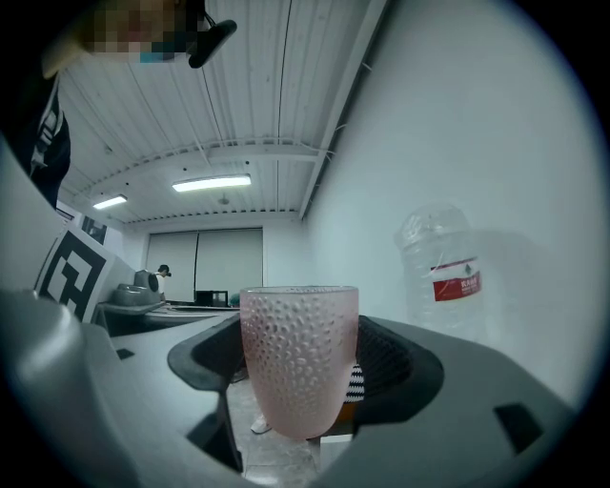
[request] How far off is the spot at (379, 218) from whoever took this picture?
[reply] 1.00 meters
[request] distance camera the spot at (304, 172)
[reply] 2.30 meters
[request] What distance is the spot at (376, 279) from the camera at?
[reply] 1.03 meters
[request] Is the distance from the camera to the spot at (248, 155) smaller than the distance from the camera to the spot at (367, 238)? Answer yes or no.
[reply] No
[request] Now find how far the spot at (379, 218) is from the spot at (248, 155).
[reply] 1.76 meters
